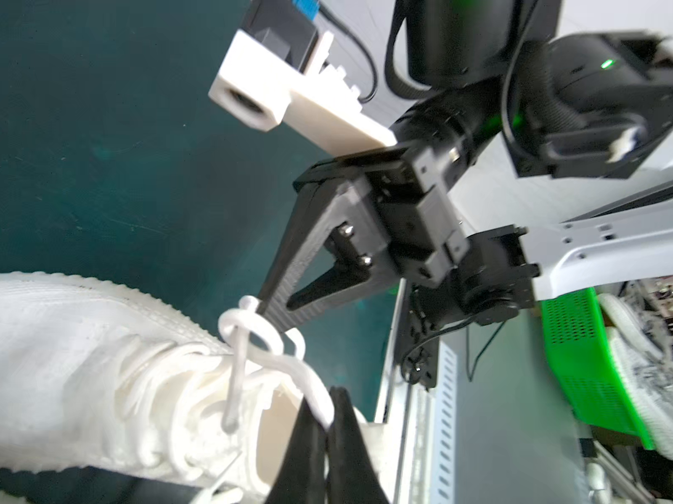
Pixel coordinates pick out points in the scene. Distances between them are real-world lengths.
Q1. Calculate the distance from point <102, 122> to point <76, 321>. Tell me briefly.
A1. From point <102, 122> to point <76, 321> it is 16.9 centimetres.

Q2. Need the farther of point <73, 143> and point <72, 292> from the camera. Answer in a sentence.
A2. Between point <73, 143> and point <72, 292>, the one lying at greater depth is point <73, 143>.

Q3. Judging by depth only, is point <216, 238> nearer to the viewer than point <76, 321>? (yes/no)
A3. No

